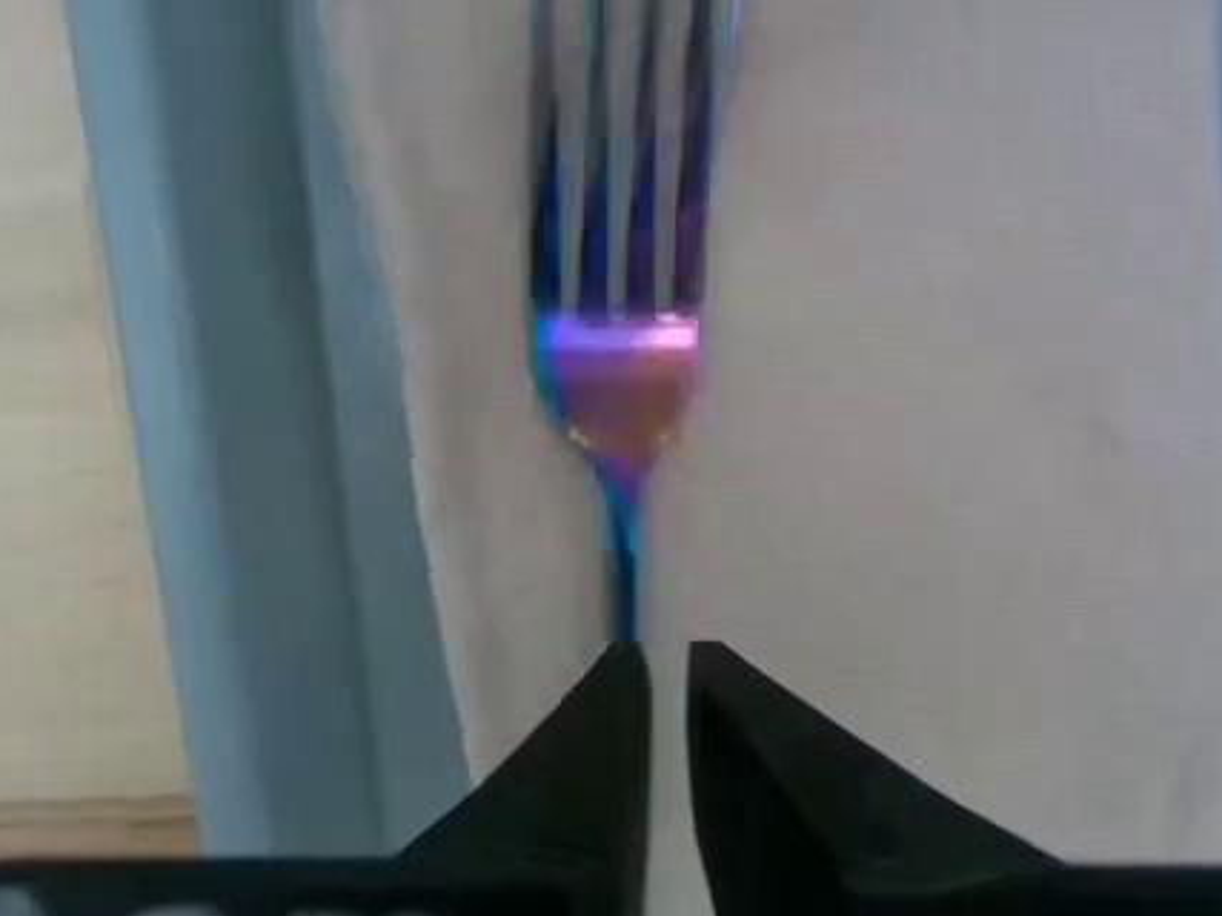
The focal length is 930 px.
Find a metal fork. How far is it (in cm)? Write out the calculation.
Location: (631, 67)
Opposite edges: (533, 304), (695, 322)
Span in pixels = sqrt((695 - 533)^2 + (322 - 304)^2) = 163 px
Actual span: about 2.4 cm
Distance from the camera = focal length * actual span / span in pixels = 930 * 2.4 / 163 = 13.7 cm
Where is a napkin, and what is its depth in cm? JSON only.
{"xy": [948, 530], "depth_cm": 14.5}
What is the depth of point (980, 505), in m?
0.145
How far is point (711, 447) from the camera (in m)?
0.141
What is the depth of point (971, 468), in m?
0.144
